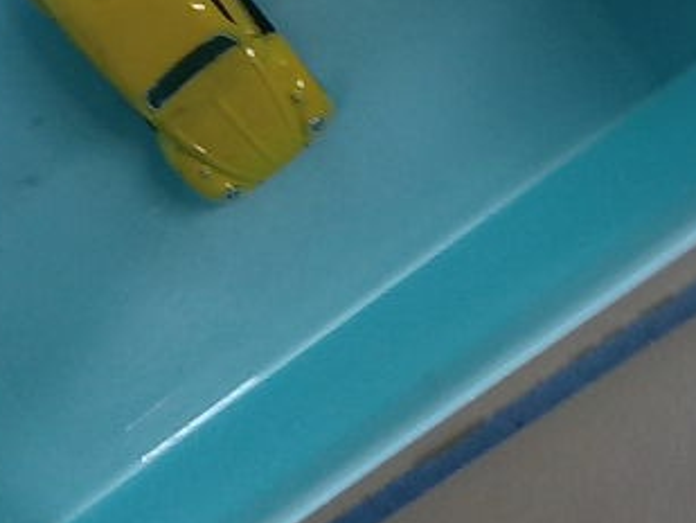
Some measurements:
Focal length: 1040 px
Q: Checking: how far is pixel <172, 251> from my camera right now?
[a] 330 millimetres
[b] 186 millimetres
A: a
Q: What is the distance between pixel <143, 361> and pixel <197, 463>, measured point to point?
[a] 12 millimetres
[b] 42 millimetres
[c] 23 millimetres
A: b
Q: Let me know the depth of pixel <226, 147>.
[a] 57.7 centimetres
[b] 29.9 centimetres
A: b
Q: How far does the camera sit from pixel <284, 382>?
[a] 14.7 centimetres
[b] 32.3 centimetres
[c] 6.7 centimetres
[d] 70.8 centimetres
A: b
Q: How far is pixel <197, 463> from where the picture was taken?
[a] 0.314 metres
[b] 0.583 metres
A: a
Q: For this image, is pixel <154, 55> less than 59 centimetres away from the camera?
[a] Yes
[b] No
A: a
